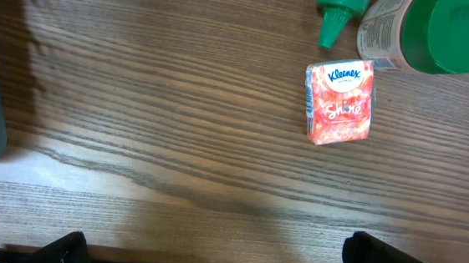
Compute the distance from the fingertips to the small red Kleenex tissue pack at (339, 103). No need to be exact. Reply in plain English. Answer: 0.20 metres.
